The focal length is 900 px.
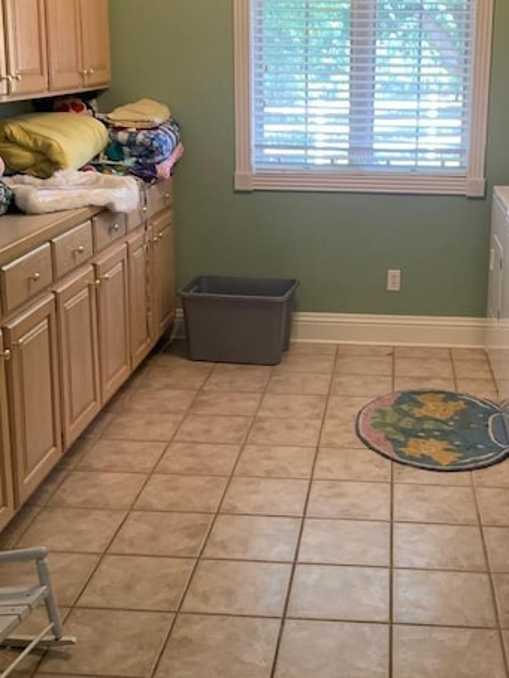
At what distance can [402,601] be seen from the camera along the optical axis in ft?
8.87

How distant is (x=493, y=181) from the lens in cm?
457

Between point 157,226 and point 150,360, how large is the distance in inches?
27.8

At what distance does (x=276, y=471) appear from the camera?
11.6ft

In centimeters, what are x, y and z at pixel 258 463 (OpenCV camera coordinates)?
(2, 48, 361)

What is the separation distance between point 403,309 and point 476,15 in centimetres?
159

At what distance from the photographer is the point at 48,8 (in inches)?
150

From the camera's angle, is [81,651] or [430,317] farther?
[430,317]

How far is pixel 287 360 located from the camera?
474 centimetres

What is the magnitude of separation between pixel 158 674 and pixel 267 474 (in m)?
1.18

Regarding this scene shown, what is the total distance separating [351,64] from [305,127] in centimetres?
41

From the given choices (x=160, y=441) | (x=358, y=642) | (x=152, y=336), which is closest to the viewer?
(x=358, y=642)

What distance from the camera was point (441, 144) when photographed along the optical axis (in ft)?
15.1

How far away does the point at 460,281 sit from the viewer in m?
4.78

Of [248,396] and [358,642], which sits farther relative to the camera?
[248,396]

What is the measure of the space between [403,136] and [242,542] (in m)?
2.49

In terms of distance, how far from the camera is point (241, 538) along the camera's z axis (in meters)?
3.06

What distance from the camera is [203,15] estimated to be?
180 inches

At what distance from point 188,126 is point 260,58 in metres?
0.52

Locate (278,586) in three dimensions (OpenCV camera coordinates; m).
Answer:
(0.08, 0.74, 2.81)

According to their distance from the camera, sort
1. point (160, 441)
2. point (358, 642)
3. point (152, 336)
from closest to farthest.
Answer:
point (358, 642), point (160, 441), point (152, 336)

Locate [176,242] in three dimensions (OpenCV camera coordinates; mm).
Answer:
(-420, -528, 4949)
